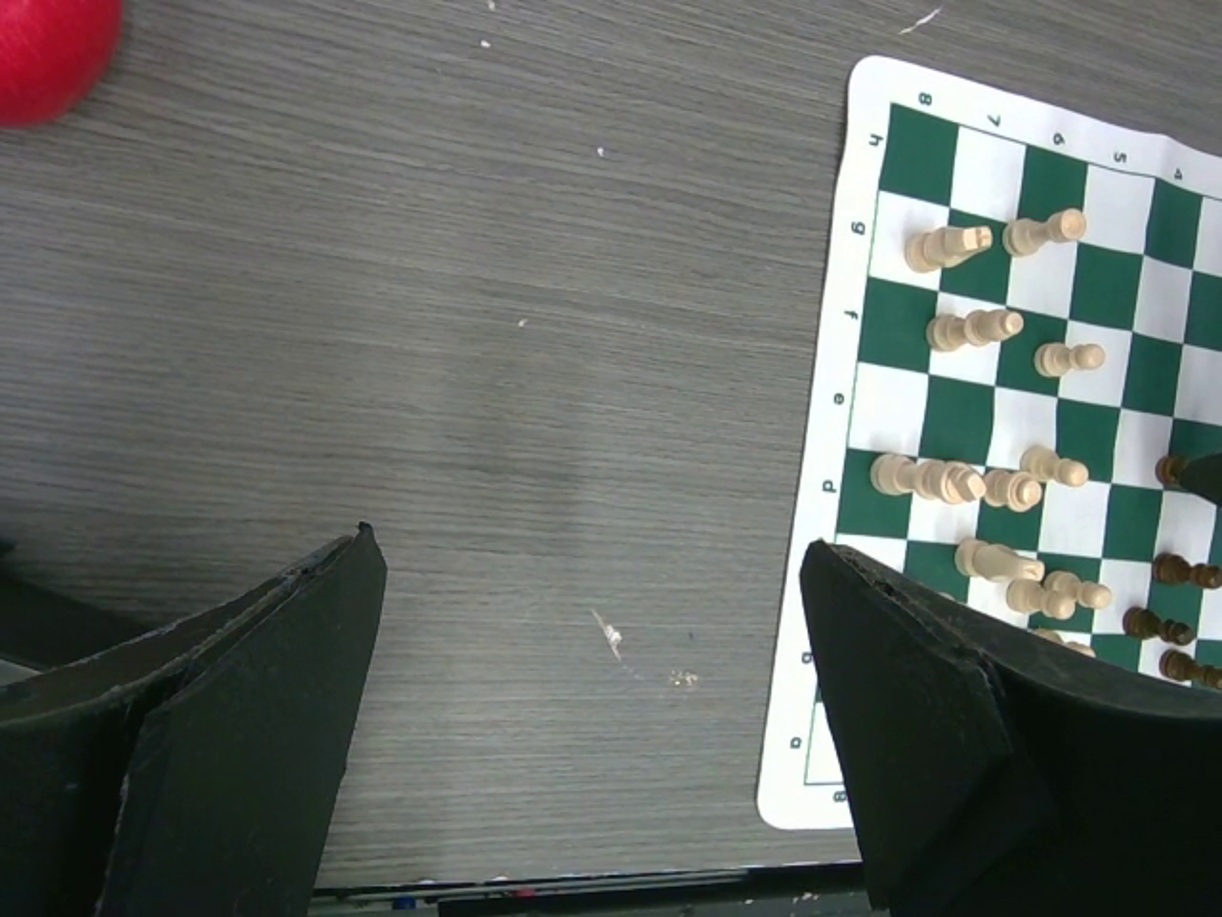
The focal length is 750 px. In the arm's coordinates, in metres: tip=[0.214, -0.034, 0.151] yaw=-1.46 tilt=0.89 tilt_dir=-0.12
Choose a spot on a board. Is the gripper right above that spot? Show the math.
Board: pixel (944, 148)
Where the gripper would land: (500, 503)
Gap right in the picture: about 0.194 m
Gap up in the picture: about 0.151 m
Picture right, in the arm's axes = (cos(yaw), sin(yaw)) = (cos(-1.46), sin(-1.46)) = (0.111, -0.994)
Picture up, in the arm's axes = (-sin(yaw), cos(yaw)) = (0.994, 0.111)
Move = gap right * picture right + gap up * picture up = 0.194 * (0.111, -0.994) + 0.151 * (0.994, 0.111) = (0.172, -0.176) m
New position = tip + move = (0.214, -0.034) + (0.172, -0.176) = (0.386, -0.210) m
Length of the move = sqrt(0.172^2 + (-0.176)^2) = 0.246 m
Lined up (within 0.02 m)? 0.246 >= 0.02, so no
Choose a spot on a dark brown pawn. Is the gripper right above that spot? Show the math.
Dark brown pawn: pixel (1142, 625)
Where the gripper would land: (500, 503)
Gap right in the picture: about 0.316 m
Gap up in the picture: about -0.068 m
Picture right, in the arm's axes = (cos(yaw), sin(yaw)) = (cos(-1.46), sin(-1.46)) = (0.111, -0.994)
Picture up, in the arm's axes = (-sin(yaw), cos(yaw)) = (0.994, 0.111)
Move = gap right * picture right + gap up * picture up = 0.316 * (0.111, -0.994) + (-0.068) * (0.994, 0.111) = (-0.033, -0.322) m
New position = tip + move = (0.214, -0.034) + (-0.033, -0.322) = (0.181, -0.356) m
Length of the move = sqrt((-0.033)^2 + (-0.322)^2) = 0.324 m
Lined up (within 0.02 m)? 0.324 >= 0.02, so no
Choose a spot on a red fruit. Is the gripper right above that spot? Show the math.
Red fruit: pixel (58, 42)
Where the gripper would land: (500, 503)
Gap right in the picture: about -0.122 m
Gap up in the picture: about 0.129 m
Picture right, in the arm's axes = (cos(yaw), sin(yaw)) = (cos(-1.46), sin(-1.46)) = (0.111, -0.994)
Picture up, in the arm's axes = (-sin(yaw), cos(yaw)) = (0.994, 0.111)
Move = gap right * picture right + gap up * picture up = -0.122 * (0.111, -0.994) + 0.129 * (0.994, 0.111) = (0.115, 0.136) m
New position = tip + move = (0.214, -0.034) + (0.115, 0.136) = (0.329, 0.102) m
Length of the move = sqrt(0.115^2 + 0.136^2) = 0.178 m
Lined up (within 0.02 m)? 0.178 >= 0.02, so no
